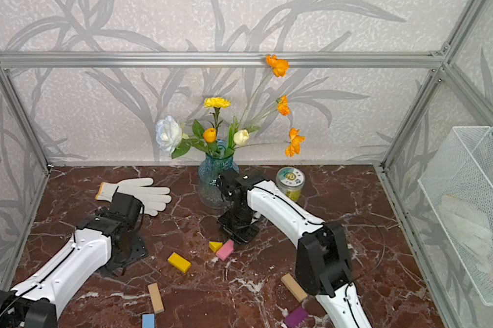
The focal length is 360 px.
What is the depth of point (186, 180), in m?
1.19
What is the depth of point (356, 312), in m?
0.67
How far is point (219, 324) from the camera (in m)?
0.89
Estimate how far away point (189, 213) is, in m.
1.11
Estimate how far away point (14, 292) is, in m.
0.47
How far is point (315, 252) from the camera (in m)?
0.65
